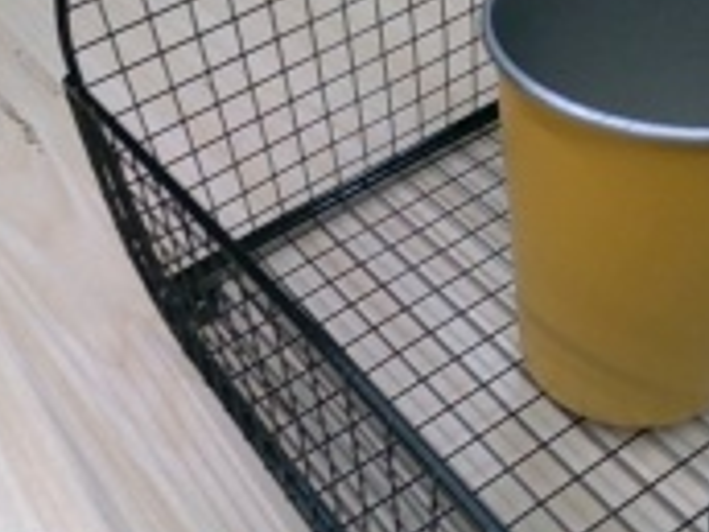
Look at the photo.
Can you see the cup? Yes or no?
yes
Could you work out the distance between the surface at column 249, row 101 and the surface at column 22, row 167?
10.6 centimetres
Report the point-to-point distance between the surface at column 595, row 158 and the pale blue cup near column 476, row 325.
pale blue cup not visible
